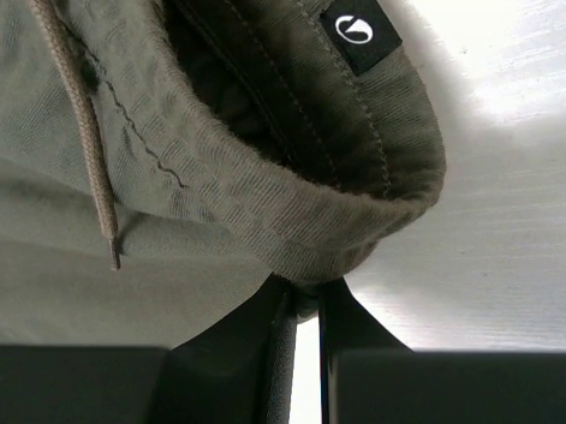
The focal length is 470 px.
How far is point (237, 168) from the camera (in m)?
0.11
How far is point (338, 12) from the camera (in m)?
0.11
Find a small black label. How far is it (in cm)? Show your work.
Position in the image: (355, 21)
Edge pixels: (334, 42), (382, 11)
Apparent size = sqrt((382 - 334)^2 + (42 - 11)^2) = 57 px
True size: about 1.4 cm
Distance = focal length * true size / apparent size = 470 * 1.4 / 57 = 11.5 cm
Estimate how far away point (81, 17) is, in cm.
13.5
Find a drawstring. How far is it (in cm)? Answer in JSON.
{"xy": [73, 83], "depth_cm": 14.4}
